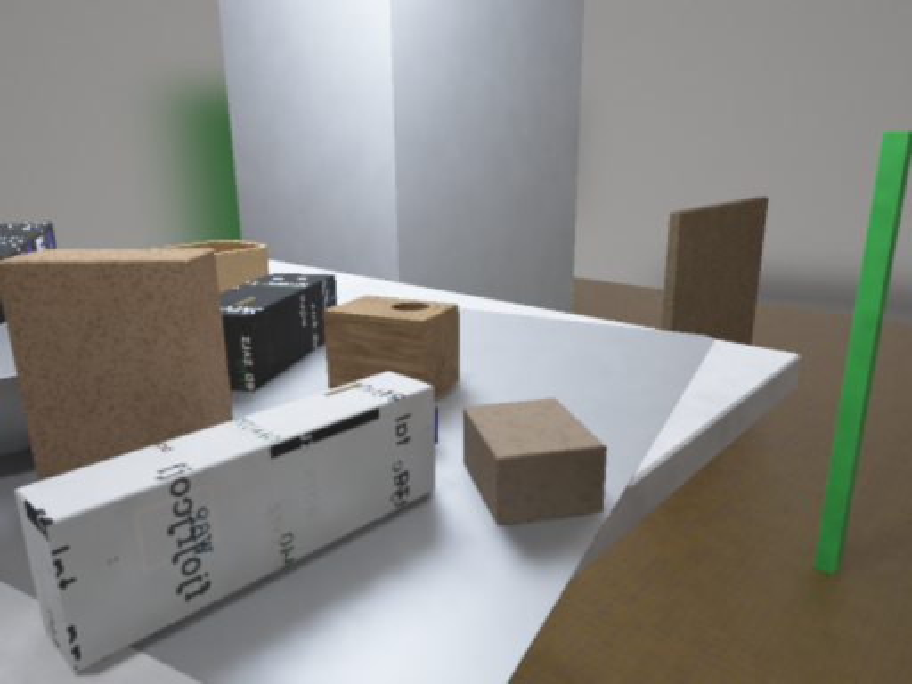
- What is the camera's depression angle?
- Around 16 degrees.
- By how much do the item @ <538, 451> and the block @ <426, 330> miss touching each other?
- Around 89 millimeters.
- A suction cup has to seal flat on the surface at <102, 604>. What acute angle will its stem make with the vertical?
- Around 90 degrees.
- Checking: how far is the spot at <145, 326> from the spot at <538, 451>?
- Around 186 millimeters.
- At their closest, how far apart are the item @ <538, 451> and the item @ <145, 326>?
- Around 122 millimeters.
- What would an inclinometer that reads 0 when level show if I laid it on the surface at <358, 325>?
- Around 89 degrees.
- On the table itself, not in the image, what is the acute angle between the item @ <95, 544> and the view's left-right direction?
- Around 47 degrees.
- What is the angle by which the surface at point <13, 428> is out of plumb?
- Around 39 degrees.
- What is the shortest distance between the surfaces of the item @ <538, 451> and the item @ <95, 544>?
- Around 19 millimeters.
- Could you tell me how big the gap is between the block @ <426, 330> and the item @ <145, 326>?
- Around 110 millimeters.
